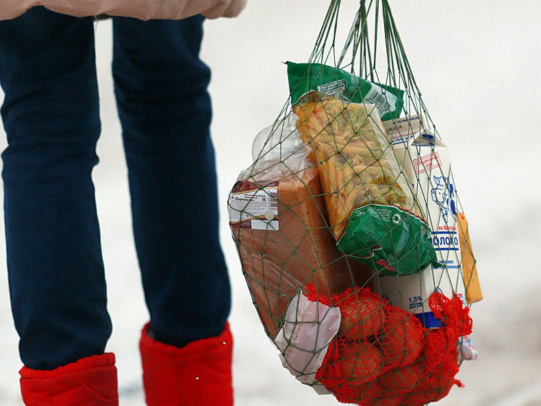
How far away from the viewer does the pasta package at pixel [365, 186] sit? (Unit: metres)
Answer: 1.643 m
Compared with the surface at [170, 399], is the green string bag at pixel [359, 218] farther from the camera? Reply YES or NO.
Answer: NO
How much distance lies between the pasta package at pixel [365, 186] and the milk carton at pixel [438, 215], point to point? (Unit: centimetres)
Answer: 13.4 cm
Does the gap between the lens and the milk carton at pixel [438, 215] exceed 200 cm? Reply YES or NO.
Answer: NO
